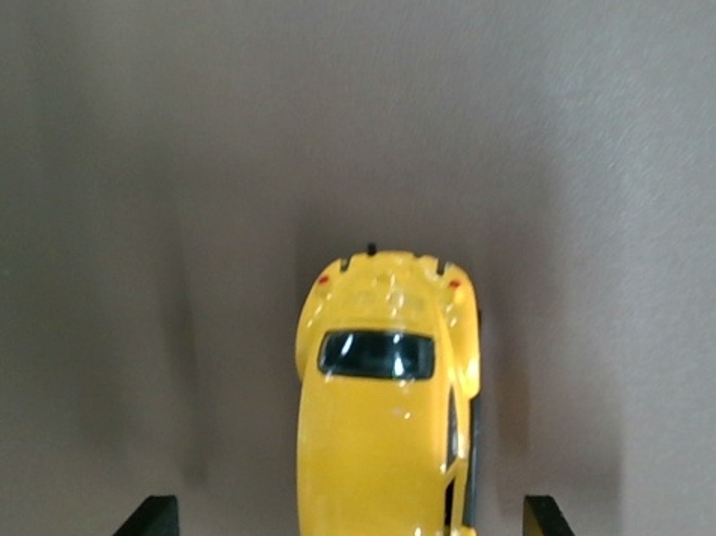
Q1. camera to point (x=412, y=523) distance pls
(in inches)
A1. Estimated at 4.9 inches.

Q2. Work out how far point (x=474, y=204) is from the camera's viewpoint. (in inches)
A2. Depth: 5.9 inches.

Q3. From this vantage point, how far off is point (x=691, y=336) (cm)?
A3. About 14.2 centimetres.

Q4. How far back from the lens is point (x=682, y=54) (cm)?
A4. Point (x=682, y=54) sits about 13.5 centimetres away.

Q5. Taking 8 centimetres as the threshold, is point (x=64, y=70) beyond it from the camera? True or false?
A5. true

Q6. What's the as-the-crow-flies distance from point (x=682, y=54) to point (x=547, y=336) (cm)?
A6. ~7.5 centimetres

